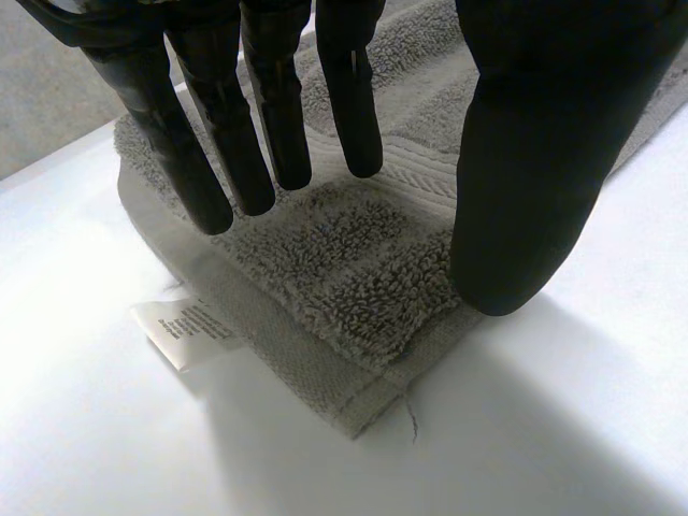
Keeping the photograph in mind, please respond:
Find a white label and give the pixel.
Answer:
(183, 328)

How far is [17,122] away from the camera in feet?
1.918

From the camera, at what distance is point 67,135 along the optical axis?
61.6cm
